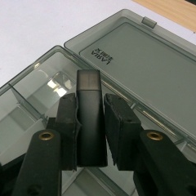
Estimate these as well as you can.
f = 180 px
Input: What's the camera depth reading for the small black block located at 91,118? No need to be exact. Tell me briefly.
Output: Roughly 89 mm from the viewpoint.
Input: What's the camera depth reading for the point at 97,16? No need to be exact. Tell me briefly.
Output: Roughly 270 mm from the viewpoint.
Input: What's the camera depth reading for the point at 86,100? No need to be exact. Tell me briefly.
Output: Roughly 91 mm from the viewpoint.
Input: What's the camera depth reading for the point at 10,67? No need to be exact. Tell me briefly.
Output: Roughly 209 mm from the viewpoint.
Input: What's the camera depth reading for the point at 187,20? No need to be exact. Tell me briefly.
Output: Roughly 307 mm from the viewpoint.
